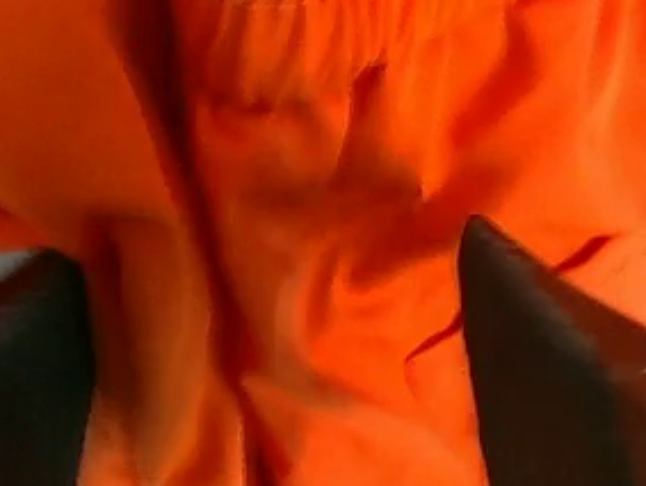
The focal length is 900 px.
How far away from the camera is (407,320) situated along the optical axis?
0.15m

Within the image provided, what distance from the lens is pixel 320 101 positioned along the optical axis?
0.387 ft

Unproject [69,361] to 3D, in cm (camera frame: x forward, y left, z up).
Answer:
(11.8, 3.3, -1.5)

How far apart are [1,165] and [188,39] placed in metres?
0.03

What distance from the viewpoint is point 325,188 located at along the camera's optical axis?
0.419ft

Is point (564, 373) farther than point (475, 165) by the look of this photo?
No

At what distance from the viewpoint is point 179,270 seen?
12.2cm

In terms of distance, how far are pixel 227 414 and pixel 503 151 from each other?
6.1cm

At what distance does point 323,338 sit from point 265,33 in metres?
0.05

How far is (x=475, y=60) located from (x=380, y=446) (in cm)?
6.6

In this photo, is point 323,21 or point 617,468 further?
point 323,21

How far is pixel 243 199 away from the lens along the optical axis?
0.12 m

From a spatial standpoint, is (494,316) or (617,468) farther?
(494,316)

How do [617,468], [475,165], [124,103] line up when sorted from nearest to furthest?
[617,468], [124,103], [475,165]

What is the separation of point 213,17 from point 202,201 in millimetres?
27

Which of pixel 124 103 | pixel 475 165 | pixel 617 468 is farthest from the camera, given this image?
pixel 475 165

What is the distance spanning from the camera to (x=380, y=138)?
13.0 centimetres

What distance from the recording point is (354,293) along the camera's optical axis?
0.14m

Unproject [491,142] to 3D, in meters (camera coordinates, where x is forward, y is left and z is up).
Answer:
(0.149, -0.027, 0.016)

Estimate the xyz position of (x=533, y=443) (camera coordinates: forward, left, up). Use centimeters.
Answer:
(10.4, -2.3, -2.2)

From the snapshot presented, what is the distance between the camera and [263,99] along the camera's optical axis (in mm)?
115

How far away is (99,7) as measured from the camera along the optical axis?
0.10m

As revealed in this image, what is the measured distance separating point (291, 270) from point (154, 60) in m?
0.04
